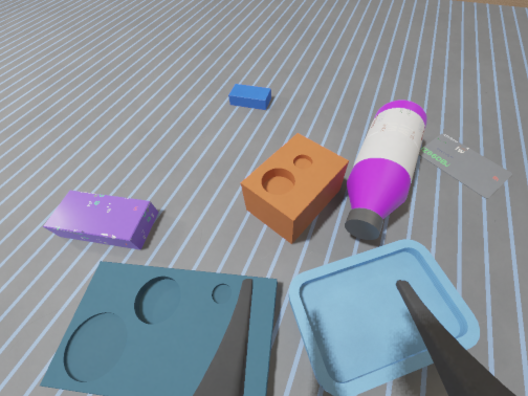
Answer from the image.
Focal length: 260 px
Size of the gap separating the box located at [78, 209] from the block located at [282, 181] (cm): 9.4
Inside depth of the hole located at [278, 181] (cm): 1.3
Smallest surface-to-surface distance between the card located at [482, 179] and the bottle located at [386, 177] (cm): 1.5
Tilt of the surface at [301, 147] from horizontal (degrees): 0
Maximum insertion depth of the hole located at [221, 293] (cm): 0.4
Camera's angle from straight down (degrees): 34
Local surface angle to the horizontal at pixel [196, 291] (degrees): 0
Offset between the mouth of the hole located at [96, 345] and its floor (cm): 0.3
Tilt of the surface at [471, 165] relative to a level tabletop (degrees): 0
